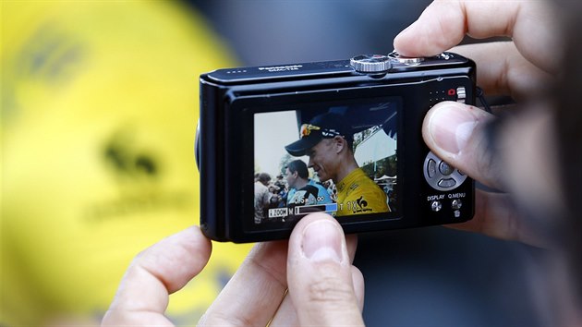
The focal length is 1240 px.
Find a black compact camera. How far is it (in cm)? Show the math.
Pixel: (329, 147)
Edge pixels: (199, 161), (473, 102)
Size in the image = sqrt((473 - 199)^2 + (161 - 102)^2) = 280 px
Physical size: about 10.5 cm
Depth = focal length * physical size / size in the image = 1240 * 10.5 / 280 = 46.5 cm
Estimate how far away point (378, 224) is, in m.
0.478
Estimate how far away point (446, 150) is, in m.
0.470
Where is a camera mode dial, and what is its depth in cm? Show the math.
Pixel: (370, 63)
Edge pixels: (349, 63), (391, 64)
Size in the image = sqrt((391 - 349)^2 + (64 - 63)^2) = 42 px
Physical size: about 1.6 cm
Depth = focal length * physical size / size in the image = 1240 * 1.6 / 42 = 47.2 cm
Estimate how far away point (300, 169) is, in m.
0.463
